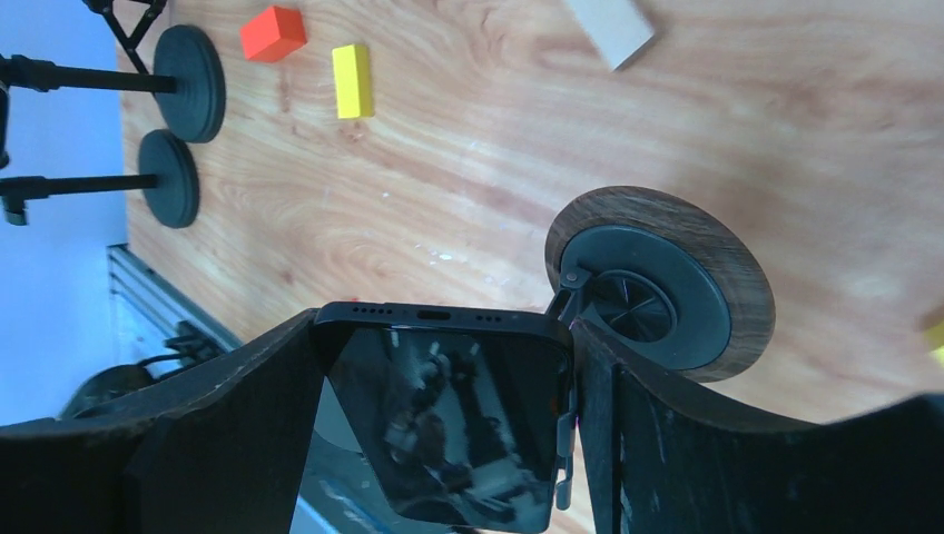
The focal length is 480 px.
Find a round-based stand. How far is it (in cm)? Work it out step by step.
Location: (165, 160)
Opposite edges: (160, 130), (178, 227)
Size in the image = √((178 - 160)² + (227 - 130)²) = 99 px
Actual size ≈ 10.6 cm
Depth = focal length × actual size / size in the image = 480 × 10.6 / 99 = 51.4 cm
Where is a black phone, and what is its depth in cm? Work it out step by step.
Location: (450, 377)
Opposite edges: (342, 410), (574, 425)
Size in the image = √((574 - 342)² + (425 - 410)²) = 232 px
Actual size ≈ 6.6 cm
Depth = focal length × actual size / size in the image = 480 × 6.6 / 232 = 13.7 cm
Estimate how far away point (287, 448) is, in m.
0.114
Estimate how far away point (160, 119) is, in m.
0.540
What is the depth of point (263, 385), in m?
0.101
